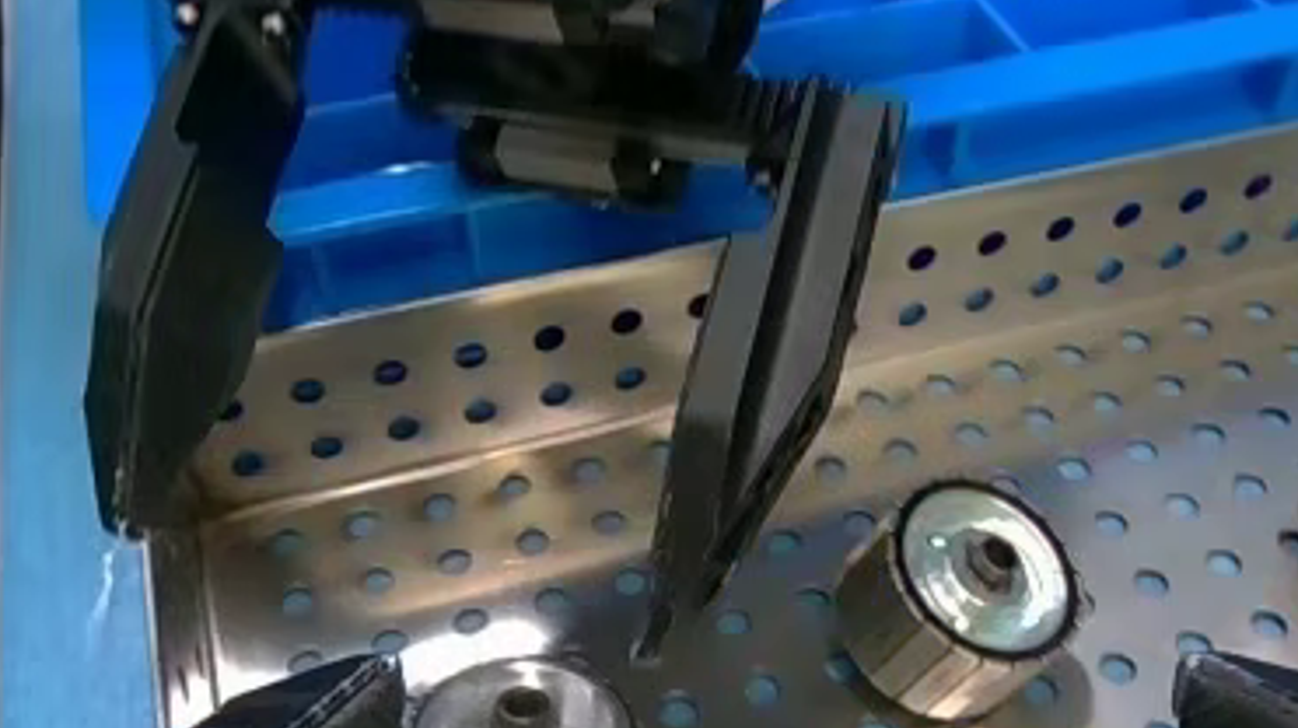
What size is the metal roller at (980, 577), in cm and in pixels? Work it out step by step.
Physical span ≈ 3.8 cm
Endpoints: (873, 685), (1039, 519)
Apparent span = √((1039 - 873)² + (685 - 519)²) = 235 px
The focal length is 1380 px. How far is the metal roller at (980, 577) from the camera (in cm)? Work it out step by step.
Depth = focal length × physical span / apparent span = 1380 × 3.8 / 235 = 22.3 cm
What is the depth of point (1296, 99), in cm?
26.4
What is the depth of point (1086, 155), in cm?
25.9
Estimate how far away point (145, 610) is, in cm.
24.7
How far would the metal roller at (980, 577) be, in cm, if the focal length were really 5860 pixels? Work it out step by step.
Depth = focal length × physical span / apparent span = 5860 × 3.8 / 235 = 94.8 cm
